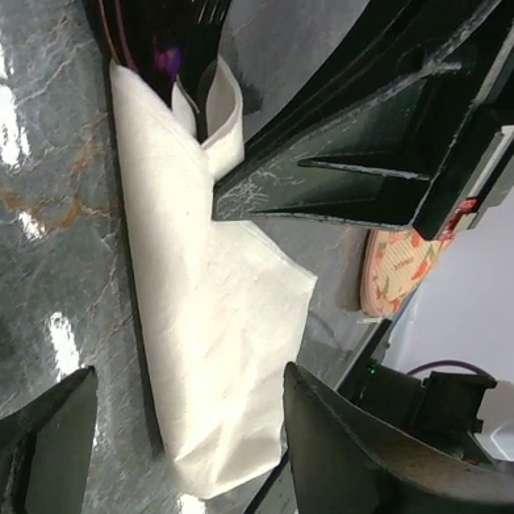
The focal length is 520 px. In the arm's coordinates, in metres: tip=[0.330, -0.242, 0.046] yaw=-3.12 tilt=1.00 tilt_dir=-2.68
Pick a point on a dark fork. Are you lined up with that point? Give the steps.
Dark fork: at (196, 72)
Going straight down, the gripper lands at: (89, 337)
Gap right in the picture ≈ 0.049 m
Gap up in the picture ≈ 0.077 m
Picture right, in the arm's axes = (cos(yaw), sin(yaw)) = (cos(-3.12), sin(-3.12)) = (-1.000, -0.022)
Picture up, in the arm's axes = (-sin(yaw), cos(yaw)) = (0.022, -1.000)
Move = gap right * picture right + gap up * picture up = 0.049 * (-1.000, -0.022) + 0.077 * (0.022, -1.000) = (-0.047, -0.078) m
Goal = tip + move = (0.330, -0.242) + (-0.047, -0.078) = (0.283, -0.320) m
Length of the move = sqrt((-0.047)^2 + (-0.078)^2) = 0.091 m
Lined up (within 0.02 m)? 0.091 >= 0.02, so no
